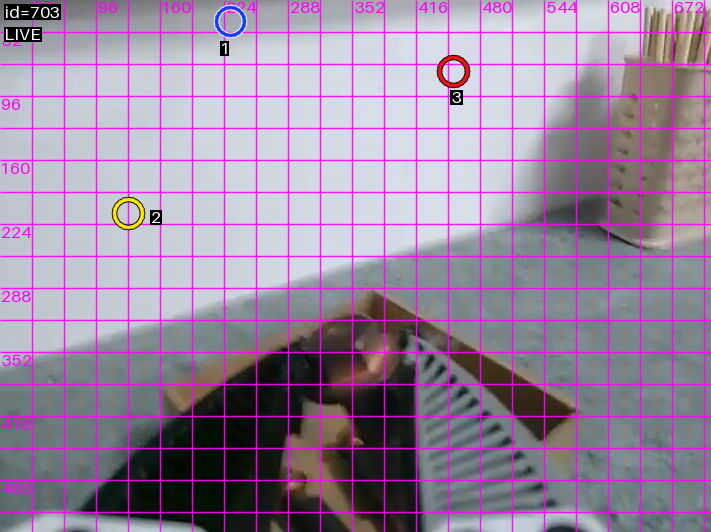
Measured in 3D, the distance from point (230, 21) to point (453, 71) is 20.4 centimetres.
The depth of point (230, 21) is 40.2 centimetres.
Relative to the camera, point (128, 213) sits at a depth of 41.9 centimetres.
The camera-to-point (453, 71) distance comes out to 51.3 centimetres.
